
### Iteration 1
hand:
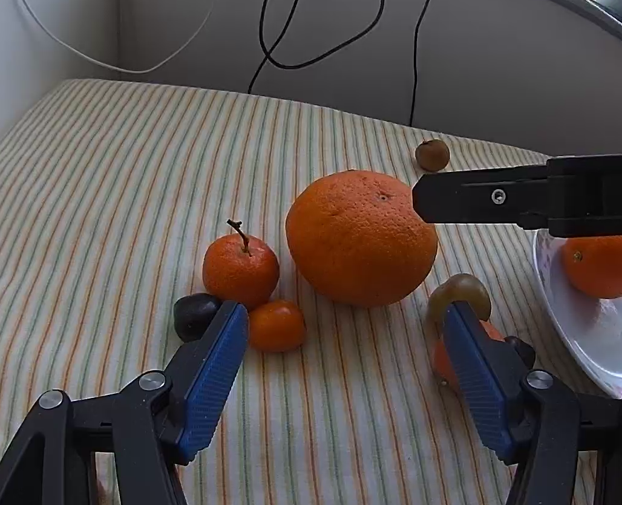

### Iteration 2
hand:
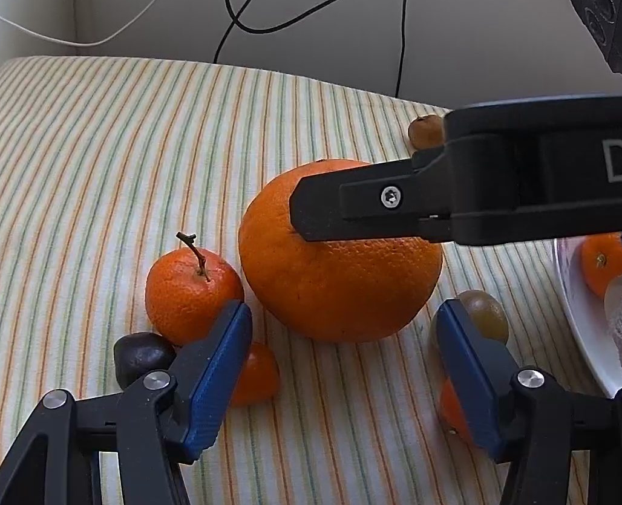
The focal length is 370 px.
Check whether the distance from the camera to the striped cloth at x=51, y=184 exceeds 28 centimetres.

No

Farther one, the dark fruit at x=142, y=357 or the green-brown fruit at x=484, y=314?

Between the dark fruit at x=142, y=357 and the green-brown fruit at x=484, y=314, the greater distance from the camera belongs to the green-brown fruit.

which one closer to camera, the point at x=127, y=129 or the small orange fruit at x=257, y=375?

Between the point at x=127, y=129 and the small orange fruit at x=257, y=375, the one closer to the camera is the small orange fruit at x=257, y=375.

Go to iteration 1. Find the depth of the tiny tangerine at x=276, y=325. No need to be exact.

Judging by eye, the tiny tangerine at x=276, y=325 is 16 centimetres from the camera.

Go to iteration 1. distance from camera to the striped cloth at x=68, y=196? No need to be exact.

The striped cloth at x=68, y=196 has a depth from the camera of 20 centimetres.

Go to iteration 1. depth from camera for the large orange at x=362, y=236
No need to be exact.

The photo places the large orange at x=362, y=236 at a depth of 15 centimetres.

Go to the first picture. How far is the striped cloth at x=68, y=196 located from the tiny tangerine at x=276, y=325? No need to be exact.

A string stretched from the striped cloth at x=68, y=196 to the tiny tangerine at x=276, y=325 would measure 16 centimetres.

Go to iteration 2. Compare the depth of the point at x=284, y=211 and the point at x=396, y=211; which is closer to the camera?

Comparing how far the point at x=284, y=211 and the point at x=396, y=211 are from the camera, the nearer is the point at x=396, y=211.

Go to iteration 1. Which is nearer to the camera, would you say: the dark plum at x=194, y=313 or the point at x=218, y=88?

In the comparison between the dark plum at x=194, y=313 and the point at x=218, y=88, the closer to the camera is the dark plum at x=194, y=313.

